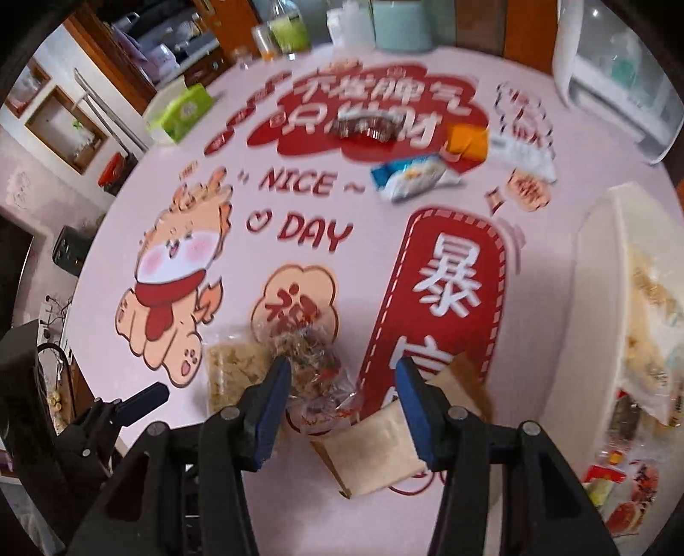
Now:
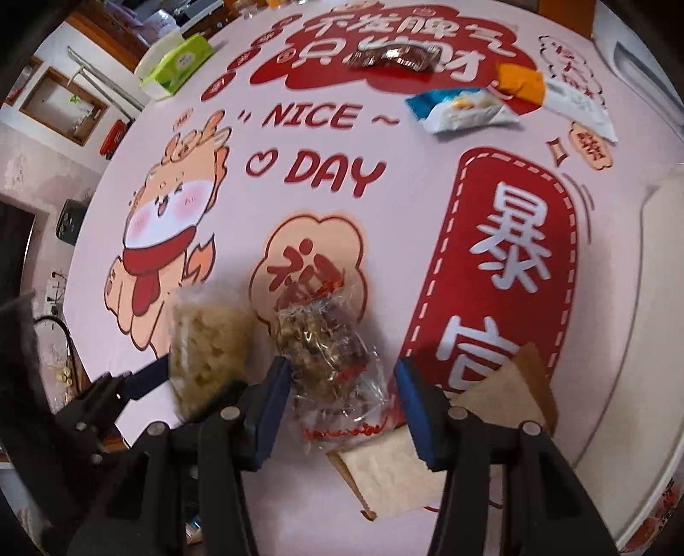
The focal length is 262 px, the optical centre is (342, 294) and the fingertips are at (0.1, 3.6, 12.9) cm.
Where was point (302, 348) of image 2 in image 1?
[292, 361]
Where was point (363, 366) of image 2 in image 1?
[336, 371]
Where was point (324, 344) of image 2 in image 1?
[307, 356]
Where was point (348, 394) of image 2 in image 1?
[326, 392]
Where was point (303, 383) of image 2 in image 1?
[294, 385]
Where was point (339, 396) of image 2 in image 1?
[319, 393]
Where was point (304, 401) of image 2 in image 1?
[293, 398]
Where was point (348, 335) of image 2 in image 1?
[323, 349]
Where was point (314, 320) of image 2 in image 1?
[299, 341]
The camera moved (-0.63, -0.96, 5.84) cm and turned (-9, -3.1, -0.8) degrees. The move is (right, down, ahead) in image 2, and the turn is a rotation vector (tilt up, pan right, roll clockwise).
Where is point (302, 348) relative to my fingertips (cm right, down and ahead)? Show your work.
Same point in image 1: (292, 361)
Lens distortion: small
Corrected for the turn = (292, 361) rotated by (9, 3.1, 0.8) degrees = (307, 318)
Parallax in y = 318 - 348 = -30 px
Pixels from centre = 318 - 294 = 24 px
Depth = (focal length · move down - pixels from centre · move ahead) / parallax = (262 · (-0.96) - 24 · 5.84) / (-30) = (-251.52 - 140.16) / (-30) = -391.68 / (-30) = 13.1 cm
Right of the camera = (x - centre x) · depth / focal length = (302 - 342) · 13.1 / 262 = -2.0 cm
Down from the camera = (y - centre y) · depth / focal length = (348 - 294) · 13.1 / 262 = 2.7 cm
From the fingertips = (right, down, depth) - fingertips = (-2.0, 2.7, 13.1) - (0.1, 3.6, 12.9) = (-2.1, -0.9, 0.2) cm
Would the fingertips close on that exact spot? maybe
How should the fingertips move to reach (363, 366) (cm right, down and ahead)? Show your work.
Same point in image 1: (336, 371)
Lens distortion: small
Corrected for the turn = (336, 371) rotated by (9, 3.1, 0.8) degrees = (349, 328)
Parallax in y = 328 - 366 = -38 px
Pixels from centre = 328 - 294 = 34 px
Depth = (focal length · move down - pixels from centre · move ahead) / parallax = (262 · (-0.96) - 34 · 5.84) / (-38) = (-251.52 - 198.56) / (-38) = -450.08 / (-38) = 11.8 cm
Right of the camera = (x - centre x) · depth / focal length = (363 - 342) · 11.8 / 262 = 0.9 cm
Down from the camera = (y - centre y) · depth / focal length = (366 - 294) · 11.8 / 262 = 3.2 cm
From the fingertips = (right, down, depth) - fingertips = (0.9, 3.2, 11.8) - (0.1, 3.6, 12.9) = (0.8, -0.4, -1.1) cm
Would the fingertips close on that exact spot? yes
